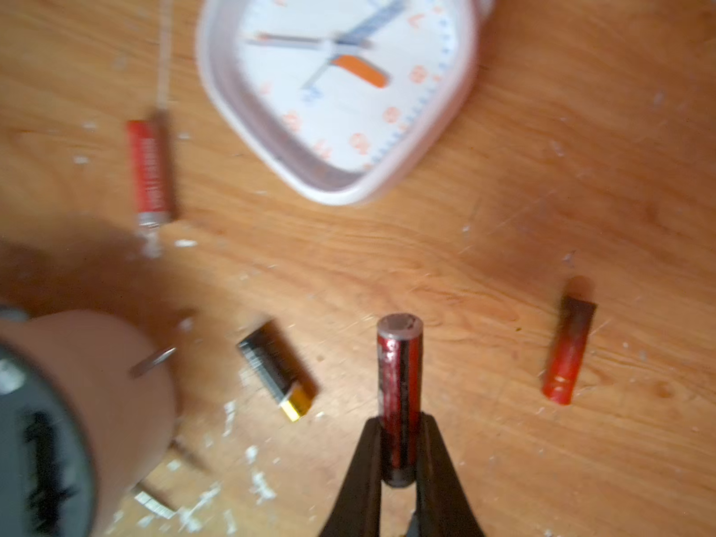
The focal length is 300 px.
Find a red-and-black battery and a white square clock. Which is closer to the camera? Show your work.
Red-and-black battery: at (398, 372), depth ≈ 7.7 cm
White square clock: at (339, 93), depth ≈ 11.8 cm
Depths: 7.7 < 11.8
Closer to the camera: red-and-black battery
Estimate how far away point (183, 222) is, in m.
0.17
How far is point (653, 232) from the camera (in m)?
0.14
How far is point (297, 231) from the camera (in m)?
0.16
